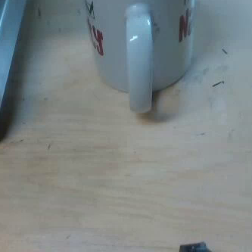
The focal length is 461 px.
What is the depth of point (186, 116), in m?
0.347
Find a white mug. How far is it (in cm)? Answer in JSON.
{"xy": [141, 41], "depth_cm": 29.1}
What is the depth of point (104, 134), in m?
0.352
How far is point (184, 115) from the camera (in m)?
0.348
